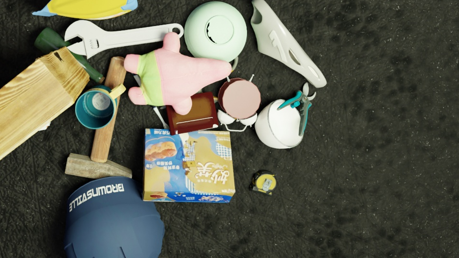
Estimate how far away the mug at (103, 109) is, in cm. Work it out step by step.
Edges: (79, 122), (123, 85)
True size parallel to the image plane ≈ 12.7 cm
Apparent size = √((123 - 79)² + (122 - 85)²) = 57 px
Focal length ≈ 440 px
Depth = focal length · true size / apparent size = 440 · 12.7 / 57 = 98.0 cm
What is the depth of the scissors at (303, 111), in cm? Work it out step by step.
Edges: (277, 109), (308, 82)
True size parallel to the image plane ≈ 9.8 cm
Apparent size = √((308 - 277)² + (109 - 82)²) = 41 px
Depth = focal length · true size / apparent size = 440 · 9.8 / 41 = 105.2 cm
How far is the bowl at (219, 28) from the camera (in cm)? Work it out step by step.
Edges: (183, 31), (246, 31)
True size parallel to the image plane ≈ 14.5 cm
Apparent size = 246 - 183 = 63 px
Depth = focal length · true size / apparent size = 440 · 14.5 / 63 = 101.3 cm
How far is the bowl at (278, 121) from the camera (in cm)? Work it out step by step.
Edges: (279, 99), (279, 149)
True size parallel to the image plane ≈ 12.0 cm
Apparent size = 149 - 99 = 50 px
Depth = focal length · true size / apparent size = 440 · 12.0 / 50 = 105.6 cm
